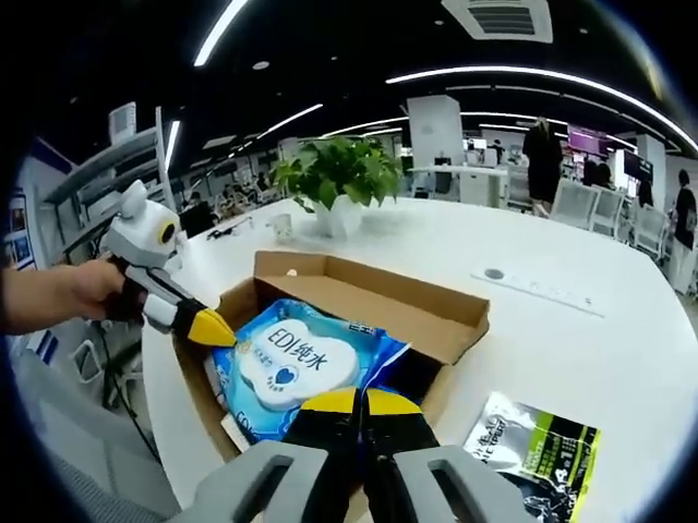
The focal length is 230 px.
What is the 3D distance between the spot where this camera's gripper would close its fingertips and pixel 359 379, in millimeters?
14

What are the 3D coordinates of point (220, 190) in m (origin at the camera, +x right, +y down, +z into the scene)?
(-3.856, -2.506, 5.245)

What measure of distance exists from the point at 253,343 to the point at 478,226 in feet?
2.268

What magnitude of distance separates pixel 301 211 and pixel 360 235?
59.2 centimetres

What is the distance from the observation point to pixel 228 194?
17.171 ft

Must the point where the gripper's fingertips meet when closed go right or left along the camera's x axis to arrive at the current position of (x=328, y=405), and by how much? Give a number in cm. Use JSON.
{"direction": "left", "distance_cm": 2.4}

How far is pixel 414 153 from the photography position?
472.6 centimetres

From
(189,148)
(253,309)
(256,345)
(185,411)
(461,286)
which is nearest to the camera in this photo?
(256,345)

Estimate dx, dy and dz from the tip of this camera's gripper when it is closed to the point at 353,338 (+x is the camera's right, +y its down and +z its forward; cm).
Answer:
(-1.5, -1.5, 2.8)

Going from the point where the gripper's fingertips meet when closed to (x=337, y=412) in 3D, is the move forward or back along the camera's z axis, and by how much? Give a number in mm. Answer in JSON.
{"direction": "back", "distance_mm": 46}

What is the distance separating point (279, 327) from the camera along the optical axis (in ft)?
0.621

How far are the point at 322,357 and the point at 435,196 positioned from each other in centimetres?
456.2

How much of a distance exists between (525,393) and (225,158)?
7.202 m

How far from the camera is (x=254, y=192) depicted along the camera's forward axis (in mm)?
5080

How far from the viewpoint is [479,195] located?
2576 millimetres

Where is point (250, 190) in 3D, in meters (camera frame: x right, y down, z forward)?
(-2.787, -2.300, 5.119)

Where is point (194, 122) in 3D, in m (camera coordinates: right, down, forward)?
(-3.350, -3.209, 2.951)

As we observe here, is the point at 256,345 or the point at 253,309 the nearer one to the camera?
the point at 256,345

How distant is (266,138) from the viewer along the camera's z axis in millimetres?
5320

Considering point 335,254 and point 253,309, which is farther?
point 335,254

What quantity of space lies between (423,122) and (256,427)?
19.088 ft

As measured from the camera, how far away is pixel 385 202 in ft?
3.475

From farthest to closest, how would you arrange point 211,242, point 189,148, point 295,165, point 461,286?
point 189,148 → point 211,242 → point 295,165 → point 461,286

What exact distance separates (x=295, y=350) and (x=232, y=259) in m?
0.634

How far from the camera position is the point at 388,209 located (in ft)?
3.023

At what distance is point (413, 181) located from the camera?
14.105ft

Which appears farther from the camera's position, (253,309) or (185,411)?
(253,309)
